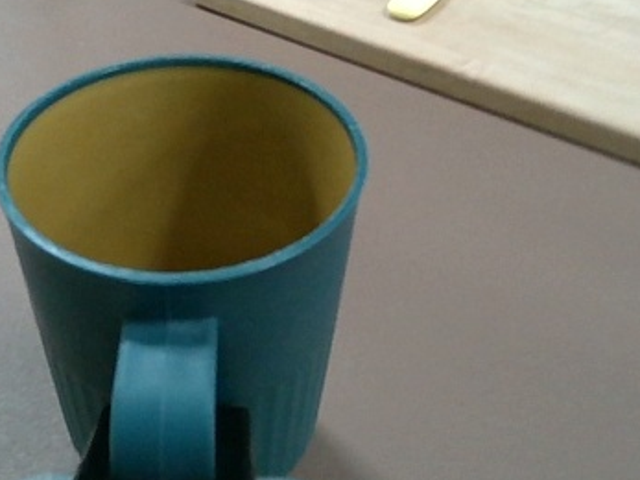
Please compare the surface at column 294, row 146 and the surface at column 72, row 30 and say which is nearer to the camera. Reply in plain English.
The surface at column 294, row 146 is closest.
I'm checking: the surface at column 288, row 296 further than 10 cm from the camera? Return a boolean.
True
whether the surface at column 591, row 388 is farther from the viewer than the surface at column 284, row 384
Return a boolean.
True
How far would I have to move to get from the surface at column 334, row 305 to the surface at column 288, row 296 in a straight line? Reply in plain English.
I'd say 2.8 cm.
